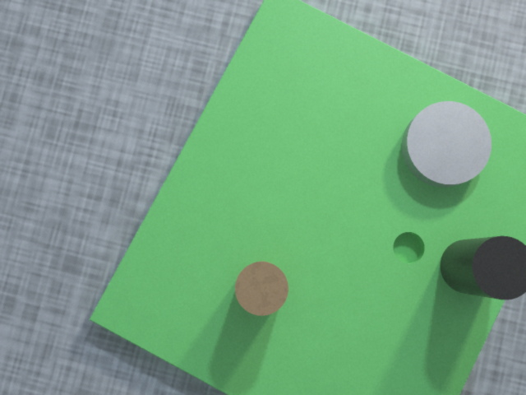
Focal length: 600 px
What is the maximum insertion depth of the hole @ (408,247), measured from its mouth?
0.7 centimetres
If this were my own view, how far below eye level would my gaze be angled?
84°
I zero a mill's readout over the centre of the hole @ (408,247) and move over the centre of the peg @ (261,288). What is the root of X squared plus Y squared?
7.6 centimetres
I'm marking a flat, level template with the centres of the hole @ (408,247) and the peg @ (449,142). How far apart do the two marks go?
5.4 centimetres
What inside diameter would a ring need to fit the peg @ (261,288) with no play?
2.3 centimetres
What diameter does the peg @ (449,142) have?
4.1 centimetres
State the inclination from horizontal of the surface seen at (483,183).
0°
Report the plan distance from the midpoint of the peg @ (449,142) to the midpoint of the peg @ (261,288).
11.5 centimetres
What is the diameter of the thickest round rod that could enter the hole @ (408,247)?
1.6 centimetres
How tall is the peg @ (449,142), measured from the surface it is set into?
1.2 centimetres
